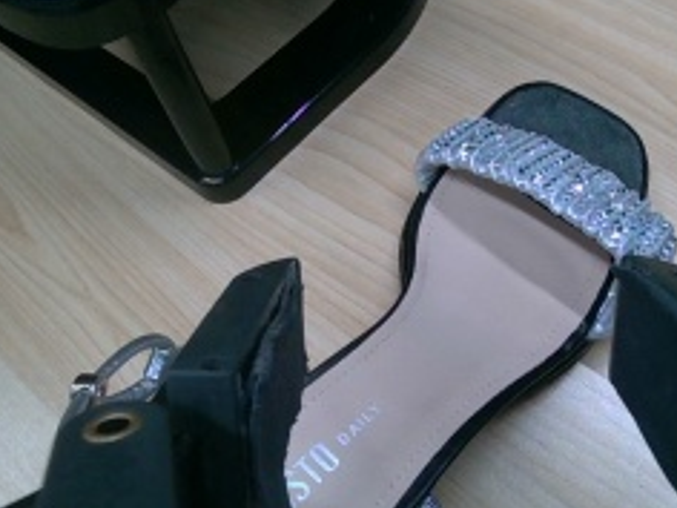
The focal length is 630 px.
the spot at column 408, row 7 distance from viewpoint ... 0.310 m
farther target (the spot at column 514, row 328, the spot at column 414, row 119) ... The spot at column 414, row 119
the spot at column 228, row 35 z-depth ... 0.334 m
measured depth of the spot at column 24, row 24 ... 0.208 m
camera depth of the spot at column 414, row 291 ... 0.217 m
line length the spot at column 228, row 35 to the spot at column 245, row 78 ... 0.034 m
